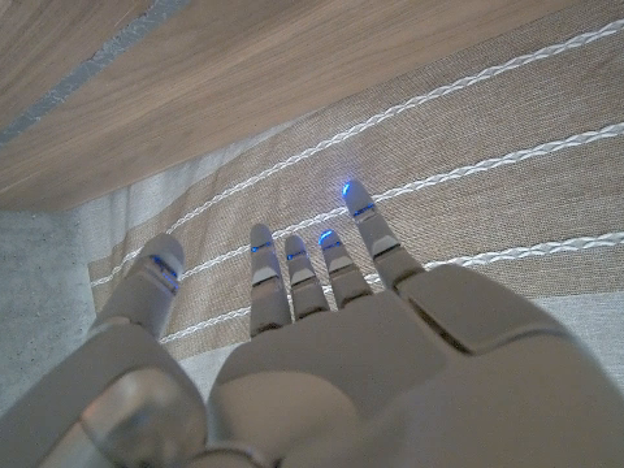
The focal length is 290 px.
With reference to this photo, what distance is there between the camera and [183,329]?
0.614 meters

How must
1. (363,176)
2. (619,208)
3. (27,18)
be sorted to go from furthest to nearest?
(363,176) > (619,208) > (27,18)

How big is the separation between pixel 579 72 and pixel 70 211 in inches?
38.17

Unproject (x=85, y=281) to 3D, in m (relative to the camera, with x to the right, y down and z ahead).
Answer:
(-0.539, 0.104, 0.674)

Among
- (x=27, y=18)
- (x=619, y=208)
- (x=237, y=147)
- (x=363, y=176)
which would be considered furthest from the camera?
(x=237, y=147)

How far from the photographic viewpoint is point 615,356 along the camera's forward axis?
0.313 meters

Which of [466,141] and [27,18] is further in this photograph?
[466,141]

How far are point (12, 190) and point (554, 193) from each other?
877 millimetres

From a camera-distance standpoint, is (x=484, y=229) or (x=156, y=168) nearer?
(x=484, y=229)

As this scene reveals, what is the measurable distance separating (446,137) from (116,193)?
69.4 cm

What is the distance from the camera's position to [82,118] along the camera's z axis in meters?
0.384

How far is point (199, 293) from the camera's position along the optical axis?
595 mm

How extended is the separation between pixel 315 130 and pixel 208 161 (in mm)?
234

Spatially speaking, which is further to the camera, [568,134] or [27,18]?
[568,134]

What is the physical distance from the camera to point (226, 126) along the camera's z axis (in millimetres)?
480

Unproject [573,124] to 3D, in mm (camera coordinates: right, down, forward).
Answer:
(294, -113, 338)

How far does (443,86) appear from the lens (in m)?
0.400

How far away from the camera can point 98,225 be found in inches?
26.91

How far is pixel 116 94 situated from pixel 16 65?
87mm

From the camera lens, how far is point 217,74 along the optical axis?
13.93 inches

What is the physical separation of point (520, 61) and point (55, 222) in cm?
91.6

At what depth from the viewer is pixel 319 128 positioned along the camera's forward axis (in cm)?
48.1

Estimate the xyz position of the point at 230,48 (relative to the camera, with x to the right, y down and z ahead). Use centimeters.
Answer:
(-8.9, -18.5, 31.8)
